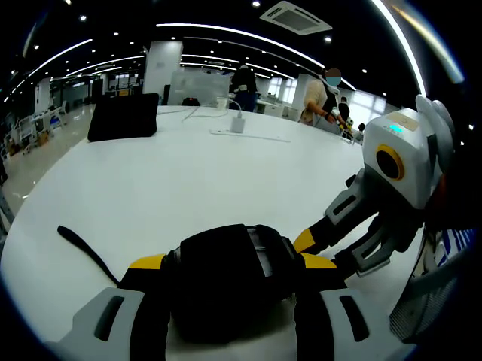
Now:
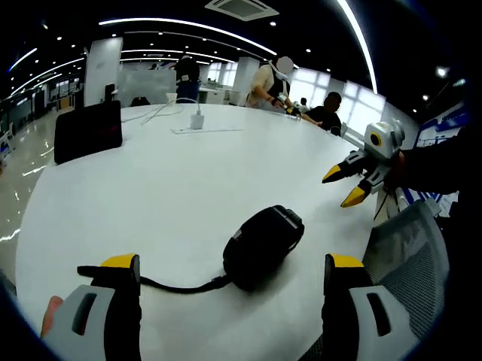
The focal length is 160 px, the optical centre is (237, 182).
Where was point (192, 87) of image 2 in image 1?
[249, 98]
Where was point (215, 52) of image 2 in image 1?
[275, 66]
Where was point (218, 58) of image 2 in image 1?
[278, 72]
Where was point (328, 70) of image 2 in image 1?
[384, 94]
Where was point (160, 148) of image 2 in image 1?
[189, 144]
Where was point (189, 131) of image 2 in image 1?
[227, 133]
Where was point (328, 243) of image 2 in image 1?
hidden
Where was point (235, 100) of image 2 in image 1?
[293, 117]
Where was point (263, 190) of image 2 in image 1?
[285, 206]
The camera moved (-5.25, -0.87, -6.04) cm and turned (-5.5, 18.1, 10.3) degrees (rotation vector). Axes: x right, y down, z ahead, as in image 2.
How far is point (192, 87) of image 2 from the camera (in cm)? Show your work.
Same point in image 1: (249, 98)
Lens distortion: too large to triangulate
Depth ≈ 244.2 cm
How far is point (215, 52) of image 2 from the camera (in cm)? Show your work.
Same point in image 1: (275, 66)
Lens distortion: too large to triangulate
Depth ≈ 465.5 cm
